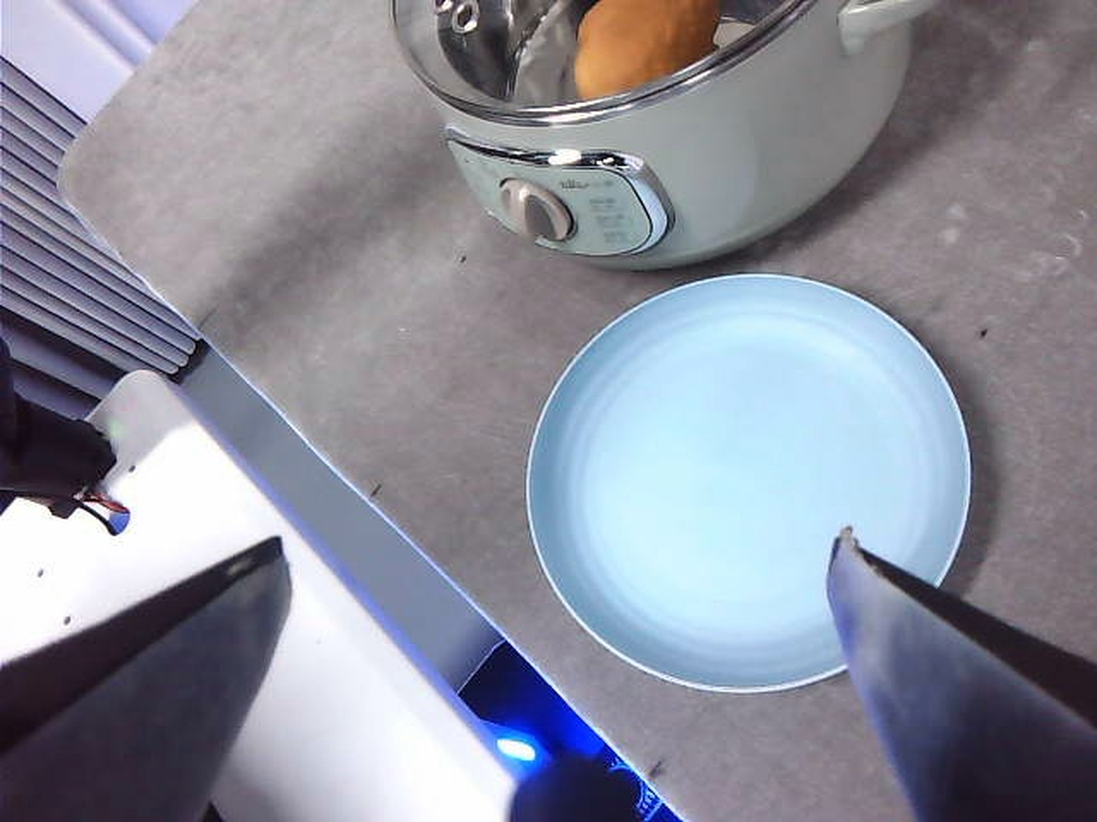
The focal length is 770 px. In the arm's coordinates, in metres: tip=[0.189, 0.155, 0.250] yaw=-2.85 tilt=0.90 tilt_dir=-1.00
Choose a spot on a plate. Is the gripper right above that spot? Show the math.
Plate: at (746, 480)
Spot straight below the gripper: (737, 713)
Error right in the image ~ 0.015 m
Error up in the image ~ 0.103 m
Image right, in the arm's axes = (cos(yaw), sin(yaw)) = (cos(-2.85), sin(-2.85)) = (-0.958, -0.287)
Image up, in the arm's axes = (-sin(yaw), cos(yaw)) = (0.287, -0.958)
Move = error right * image right + error up * image up = 0.015 * (-0.958, -0.287) + 0.103 * (0.287, -0.958) = (0.015, -0.103) m
Goal = tip + move = (0.189, 0.155) + (0.015, -0.103) = (0.204, 0.052) m
Distance to move = sqrt(0.015**2 + (-0.103)**2) = 0.104 m
Lined up (within 0.02 m)? 0.104 >= 0.02, so no
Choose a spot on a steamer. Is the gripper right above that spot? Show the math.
Steamer: at (686, 154)
Spot straight below the gripper: (737, 713)
Error right in the image ~ 0.011 m, after correcting for the viewing angle (in raw pixels, the point is left of the landing spot)
Error up in the image ~ 0.218 m
Image right, in the arm's axes = (cos(yaw), sin(yaw)) = (cos(-2.85), sin(-2.85)) = (-0.958, -0.287)
Image up, in the arm's axes = (-sin(yaw), cos(yaw)) = (0.287, -0.958)
Move = error right * image right + error up * image up = 0.011 * (-0.958, -0.287) + 0.218 * (0.287, -0.958) = (0.052, -0.212) m
Goal = tip + move = (0.189, 0.155) + (0.052, -0.212) = (0.241, -0.057) m
Distance to move = sqrt(0.052**2 + (-0.212)**2) = 0.218 m
Lined up (within 0.02 m)? 0.218 >= 0.02, so no
